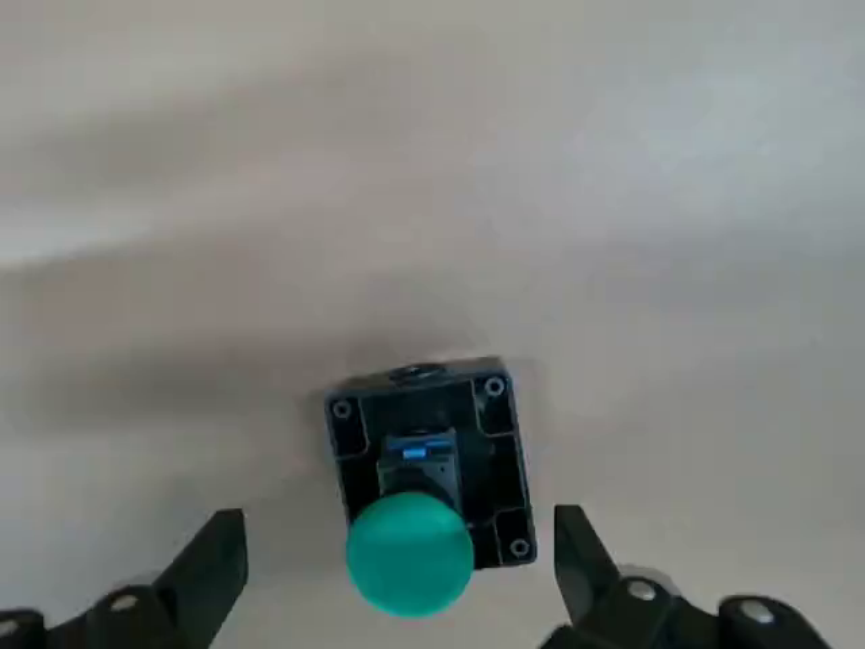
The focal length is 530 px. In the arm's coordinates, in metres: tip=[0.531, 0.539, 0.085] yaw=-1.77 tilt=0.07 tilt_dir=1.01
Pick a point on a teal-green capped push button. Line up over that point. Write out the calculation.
Teal-green capped push button: at (410, 552)
Where the gripper would land: (410, 493)
Gap right in the picture ≈ 0.000 m
Gap up in the picture ≈ -0.016 m
Picture right, in the arm's axes = (cos(yaw), sin(yaw)) = (cos(-1.77), sin(-1.77)) = (-0.198, -0.980)
Picture up, in the arm's axes = (-sin(yaw), cos(yaw)) = (0.980, -0.198)
Move = gap right × picture right + gap up × picture up = 0.000 × (-0.198, -0.980) + (-0.016) × (0.980, -0.198) = (-0.016, 0.003) m
Target = tip + move = (0.531, 0.539) + (-0.016, 0.003) = (0.515, 0.542) m
Length of the move = √((-0.016)² + 0.003²) = 0.016 m
Lined up already (within 0.02 m)? 0.016 < 0.02, so yes
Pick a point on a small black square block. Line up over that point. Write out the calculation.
Small black square block: at (431, 454)
Where the gripper would land: (410, 493)
Gap right in the picture ≈ 0.005 m
Gap up in the picture ≈ 0.004 m
Picture right, in the arm's axes = (cos(yaw), sin(yaw)) = (cos(-1.77), sin(-1.77)) = (-0.198, -0.980)
Picture up, in the arm's axes = (-sin(yaw), cos(yaw)) = (0.980, -0.198)
Move = gap right × picture right + gap up × picture up = 0.005 × (-0.198, -0.980) + 0.004 × (0.980, -0.198) = (0.003, -0.006) m
Target = tip + move = (0.531, 0.539) + (0.003, -0.006) = (0.534, 0.533) m
Length of the move = √(0.003² + (-0.006)²) = 0.007 m
Lined up already (within 0.02 m)? 0.007 < 0.02, so yes
